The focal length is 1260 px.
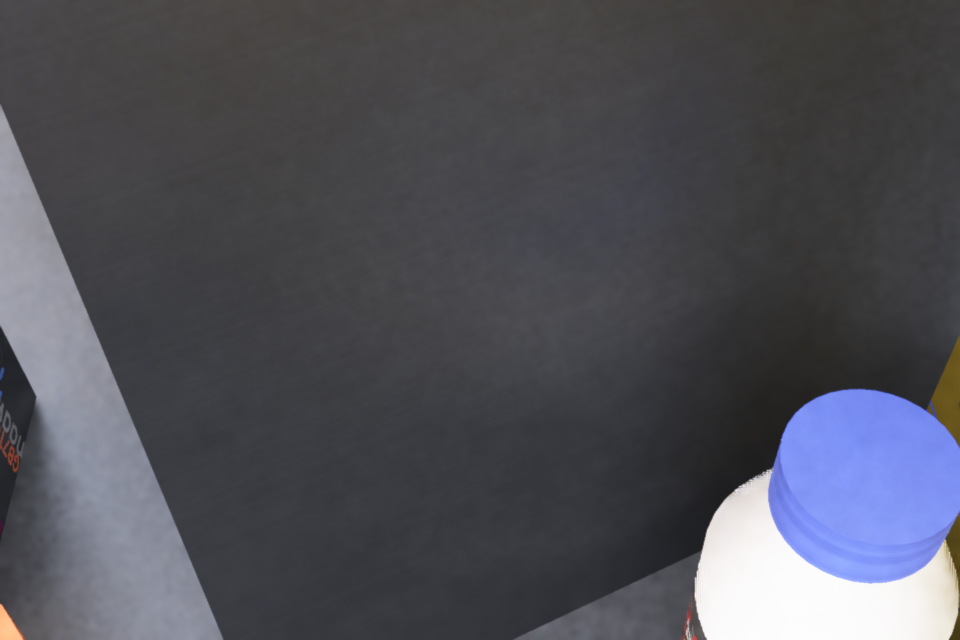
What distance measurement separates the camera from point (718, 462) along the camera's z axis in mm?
297

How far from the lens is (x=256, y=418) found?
205 mm

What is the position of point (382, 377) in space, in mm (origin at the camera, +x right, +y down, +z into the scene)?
(-16, 10, 213)

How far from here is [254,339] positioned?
19.1cm

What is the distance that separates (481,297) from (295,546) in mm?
65

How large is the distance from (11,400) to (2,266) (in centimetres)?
7.0

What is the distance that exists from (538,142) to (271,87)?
0.046 metres

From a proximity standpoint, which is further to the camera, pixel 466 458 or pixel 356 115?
pixel 466 458

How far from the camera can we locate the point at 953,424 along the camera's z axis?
243mm

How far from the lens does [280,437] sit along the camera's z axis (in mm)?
212

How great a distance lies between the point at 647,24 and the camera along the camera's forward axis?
0.593ft

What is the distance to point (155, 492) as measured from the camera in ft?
1.137

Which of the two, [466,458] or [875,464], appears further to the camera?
[466,458]

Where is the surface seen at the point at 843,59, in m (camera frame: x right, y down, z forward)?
(0.060, -0.043, 0.208)

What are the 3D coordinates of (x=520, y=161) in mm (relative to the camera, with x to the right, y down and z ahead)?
(6, -24, 189)

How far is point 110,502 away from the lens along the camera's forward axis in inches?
13.57

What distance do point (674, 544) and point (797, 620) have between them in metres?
0.105

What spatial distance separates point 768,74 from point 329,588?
13.3 cm

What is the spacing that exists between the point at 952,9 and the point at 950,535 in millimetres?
103

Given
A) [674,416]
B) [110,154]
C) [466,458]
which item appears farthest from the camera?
[674,416]

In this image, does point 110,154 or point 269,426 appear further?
point 269,426

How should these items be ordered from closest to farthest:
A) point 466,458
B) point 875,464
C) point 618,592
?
point 875,464, point 466,458, point 618,592

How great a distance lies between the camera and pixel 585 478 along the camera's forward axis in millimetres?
272
